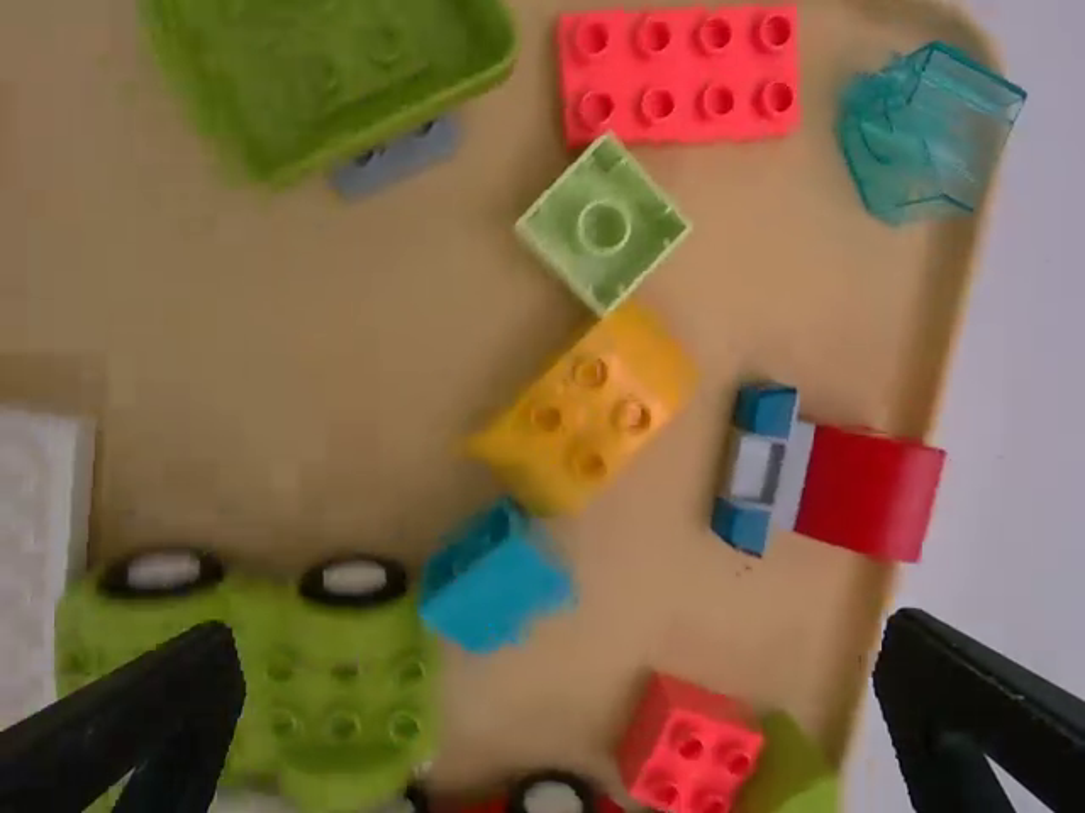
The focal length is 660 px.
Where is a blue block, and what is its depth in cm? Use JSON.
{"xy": [492, 581], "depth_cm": 17.1}
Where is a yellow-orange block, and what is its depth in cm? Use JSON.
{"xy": [585, 412], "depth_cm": 17.3}
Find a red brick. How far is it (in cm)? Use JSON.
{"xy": [680, 71], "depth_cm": 17.1}
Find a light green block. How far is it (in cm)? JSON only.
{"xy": [606, 224], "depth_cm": 16.5}
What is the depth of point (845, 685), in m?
0.219
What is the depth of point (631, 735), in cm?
20.9
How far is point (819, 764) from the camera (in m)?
0.197
